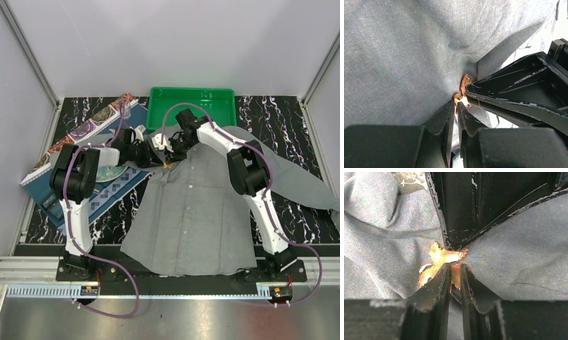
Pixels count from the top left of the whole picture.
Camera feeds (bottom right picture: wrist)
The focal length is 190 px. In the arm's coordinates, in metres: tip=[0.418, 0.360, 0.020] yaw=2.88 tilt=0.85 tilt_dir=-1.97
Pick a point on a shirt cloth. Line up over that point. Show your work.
Shirt cloth: pixel (352, 226)
Going straight down, the gripper lands at: (454, 267)
Offset right in the picture ≈ -0.072 m
Offset up in the picture ≈ 0.032 m
Picture right, in the arm's axes = (cos(yaw), sin(yaw)) = (cos(2.88), sin(2.88)) = (-0.966, 0.259)
Picture up, in the arm's axes = (-sin(yaw), cos(yaw)) = (-0.259, -0.966)
Move = offset right × picture right + offset up × picture up = -0.072 × (-0.966, 0.259) + 0.032 × (-0.259, -0.966) = (0.061, -0.050) m
Goal = tip + move = (0.418, 0.360) + (0.061, -0.050) = (0.479, 0.310) m
Length of the move = √(0.061² + (-0.050)²) = 0.079 m
Lined up before the move (within 0.02 m)? 0.079 ≥ 0.02, so no
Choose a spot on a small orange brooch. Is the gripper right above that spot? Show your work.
Small orange brooch: pixel (437, 258)
Going straight down, the gripper lands at: (454, 267)
Offset right in the picture ≈ -0.013 m
Offset up in the picture ≈ 0.008 m
Picture right, in the arm's axes = (cos(yaw), sin(yaw)) = (cos(2.88), sin(2.88)) = (-0.966, 0.259)
Picture up, in the arm's axes = (-sin(yaw), cos(yaw)) = (-0.259, -0.966)
Move = offset right × picture right + offset up × picture up = -0.013 × (-0.966, 0.259) + 0.008 × (-0.259, -0.966) = (0.010, -0.011) m
Goal = tip + move = (0.418, 0.360) + (0.010, -0.011) = (0.428, 0.349) m
Length of the move = √(0.010² + (-0.011)²) = 0.015 m
Lined up (within 0.02 m)? 0.015 < 0.02, so yes
